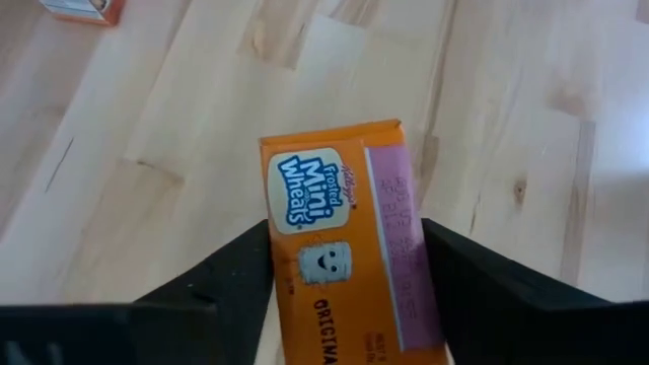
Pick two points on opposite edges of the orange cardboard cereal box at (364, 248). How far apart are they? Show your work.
Actual size: about 4.0 cm
Endpoints: (274, 259), (422, 241)
Size in pixels = sqrt((422 - 274)^2 + (259 - 241)^2) = 149 px
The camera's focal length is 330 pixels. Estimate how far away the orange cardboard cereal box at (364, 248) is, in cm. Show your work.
Distance = focal length * actual size / size in pixels = 330 * 4.0 / 149 = 8.9 cm
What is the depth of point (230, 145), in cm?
21.7
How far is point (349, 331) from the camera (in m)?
0.09
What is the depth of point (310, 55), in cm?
23.3
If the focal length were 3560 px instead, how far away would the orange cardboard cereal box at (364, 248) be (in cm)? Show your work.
Distance = focal length * actual size / size in pixels = 3560 * 4.0 / 149 = 95.6 cm
